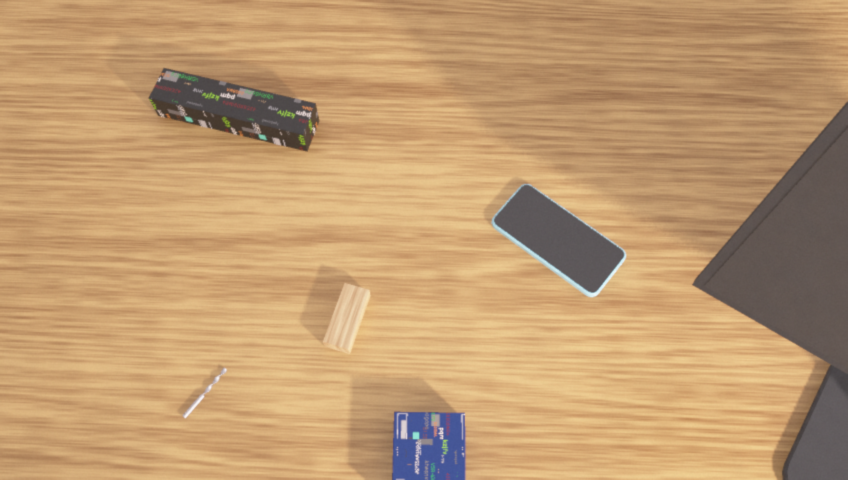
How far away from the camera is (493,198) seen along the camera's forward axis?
0.90 metres

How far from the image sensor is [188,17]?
39.77 inches

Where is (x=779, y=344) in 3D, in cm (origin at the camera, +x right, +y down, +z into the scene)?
(37.8, 11.1, 82.8)

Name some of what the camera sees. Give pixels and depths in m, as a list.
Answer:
- phone (559, 239): 0.870 m
- block (346, 318): 0.820 m

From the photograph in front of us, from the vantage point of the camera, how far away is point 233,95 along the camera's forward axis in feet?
2.99

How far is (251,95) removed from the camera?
913 millimetres

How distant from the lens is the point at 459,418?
76.4cm

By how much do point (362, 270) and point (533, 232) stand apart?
196mm

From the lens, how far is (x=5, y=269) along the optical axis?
862mm

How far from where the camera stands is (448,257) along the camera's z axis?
2.851 ft

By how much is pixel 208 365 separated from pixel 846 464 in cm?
65.1

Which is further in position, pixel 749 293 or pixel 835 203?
pixel 749 293

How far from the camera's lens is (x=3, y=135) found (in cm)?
93.5

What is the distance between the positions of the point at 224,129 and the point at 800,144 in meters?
0.69

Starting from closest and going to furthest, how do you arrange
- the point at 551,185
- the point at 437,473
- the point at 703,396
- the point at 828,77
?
the point at 437,473
the point at 703,396
the point at 551,185
the point at 828,77

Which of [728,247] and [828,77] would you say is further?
[828,77]

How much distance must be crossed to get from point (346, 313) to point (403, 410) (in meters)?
0.12

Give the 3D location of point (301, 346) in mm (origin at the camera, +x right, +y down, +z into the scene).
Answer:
(-130, 113, 826)
